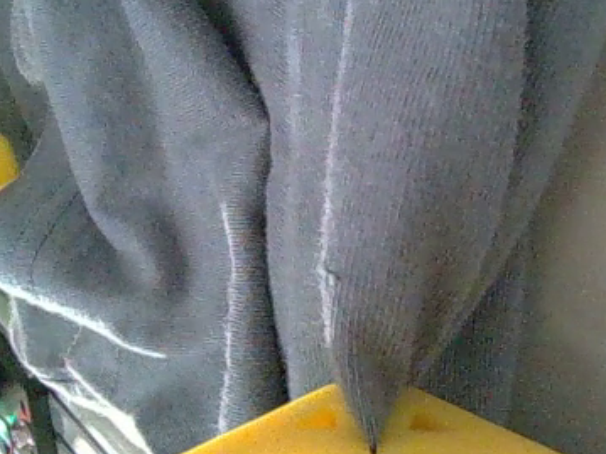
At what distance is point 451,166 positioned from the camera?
76mm

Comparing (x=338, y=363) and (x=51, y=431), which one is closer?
(x=338, y=363)

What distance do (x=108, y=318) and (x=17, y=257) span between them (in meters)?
0.031

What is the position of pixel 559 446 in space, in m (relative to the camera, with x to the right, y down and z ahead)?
(0.045, 0.038, 0.114)

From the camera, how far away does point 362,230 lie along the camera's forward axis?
0.259 feet

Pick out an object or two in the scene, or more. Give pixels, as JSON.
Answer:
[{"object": "t-shirt", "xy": [338, 31]}]

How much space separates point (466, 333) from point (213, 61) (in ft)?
0.210

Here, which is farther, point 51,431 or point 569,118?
point 51,431

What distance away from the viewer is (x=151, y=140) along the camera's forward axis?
0.151m

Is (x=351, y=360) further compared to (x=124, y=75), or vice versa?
(x=124, y=75)

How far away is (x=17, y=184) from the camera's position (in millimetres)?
181

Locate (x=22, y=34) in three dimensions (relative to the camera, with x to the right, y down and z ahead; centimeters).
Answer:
(-6.9, -4.7, 16.7)

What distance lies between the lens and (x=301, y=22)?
0.101 metres

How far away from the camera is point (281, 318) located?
12.2 cm

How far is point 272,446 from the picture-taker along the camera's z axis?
0.076 metres

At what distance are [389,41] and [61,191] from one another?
0.123 m

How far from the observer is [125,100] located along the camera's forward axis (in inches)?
5.89

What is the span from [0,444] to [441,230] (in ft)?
1.381
